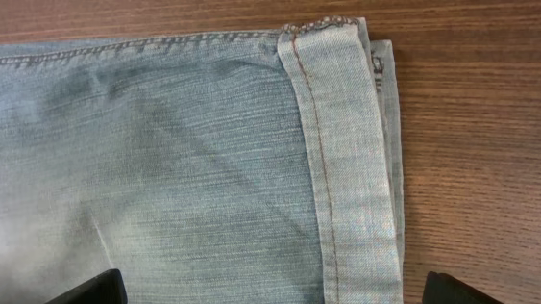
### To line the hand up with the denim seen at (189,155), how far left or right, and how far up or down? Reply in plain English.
About 5.0 cm to the left and 0.9 cm up.

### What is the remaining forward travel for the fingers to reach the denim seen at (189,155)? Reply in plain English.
8.6 cm ahead.

